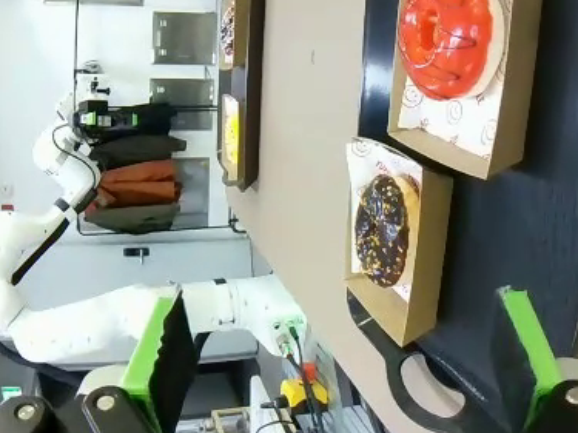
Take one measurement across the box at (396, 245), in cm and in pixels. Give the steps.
Physical size: about 15.1 cm
Edges: (394, 341), (399, 153)
Size in the image = sqrt((399 - 394)^2 + (341 - 153)^2) = 188 px
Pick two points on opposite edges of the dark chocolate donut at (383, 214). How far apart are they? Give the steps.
Physical size: about 9.3 cm
Edges: (382, 174), (382, 285)
Size in the image = 285 - 174 = 111 px
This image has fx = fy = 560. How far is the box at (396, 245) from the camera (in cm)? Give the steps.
Distance = focal length * physical size / size in the image = 560 * 15.1 / 188 = 45.0 cm
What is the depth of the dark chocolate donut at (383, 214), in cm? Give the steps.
Distance = focal length * physical size / size in the image = 560 * 9.3 / 111 = 46.9 cm
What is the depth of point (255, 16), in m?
0.941
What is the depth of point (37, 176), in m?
4.129
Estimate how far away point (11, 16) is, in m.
3.877
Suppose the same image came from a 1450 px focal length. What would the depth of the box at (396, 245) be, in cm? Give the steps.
Distance = focal length * physical size / size in the image = 1450 * 15.1 / 188 = 116.5 cm
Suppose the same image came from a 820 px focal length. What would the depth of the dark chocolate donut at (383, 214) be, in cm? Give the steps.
Distance = focal length * physical size / size in the image = 820 * 9.3 / 111 = 68.7 cm
